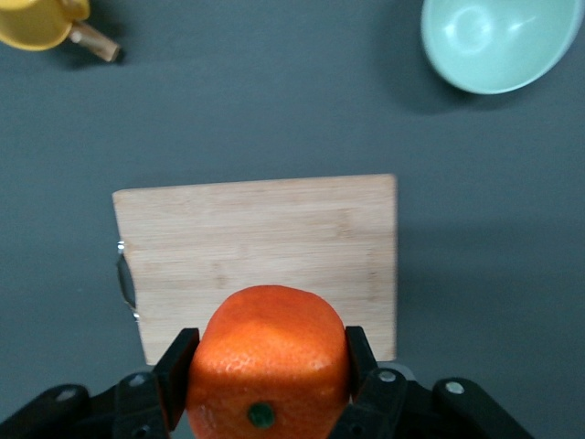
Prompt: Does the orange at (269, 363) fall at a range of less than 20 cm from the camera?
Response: yep

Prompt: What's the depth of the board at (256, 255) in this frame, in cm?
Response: 42.8 cm or so.

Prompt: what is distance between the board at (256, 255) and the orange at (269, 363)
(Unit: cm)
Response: It's about 30.3 cm.

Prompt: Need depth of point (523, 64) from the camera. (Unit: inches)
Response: Maybe 13.4 in.

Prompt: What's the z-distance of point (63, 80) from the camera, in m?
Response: Its depth is about 0.402 m.

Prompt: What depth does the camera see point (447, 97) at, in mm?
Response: Somewhere near 383 mm.

